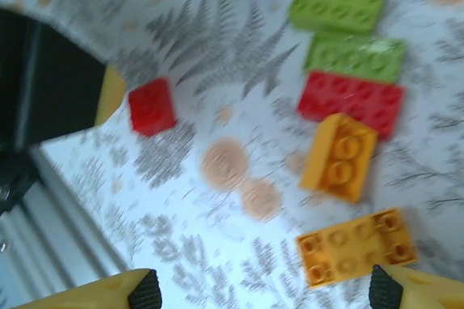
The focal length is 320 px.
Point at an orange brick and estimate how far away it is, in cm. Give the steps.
Position in the image: (356, 247)
Endpoints: (303, 263), (409, 233)
Span in pixels = √((409 - 303)² + (263 - 233)²) = 110 px
Physical span ≈ 6.3 cm
Distance = focal length · physical span / span in pixels = 320 · 6.3 / 110 = 18.3 cm
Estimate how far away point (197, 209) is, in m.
0.24
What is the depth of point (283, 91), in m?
0.24
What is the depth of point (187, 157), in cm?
25.5
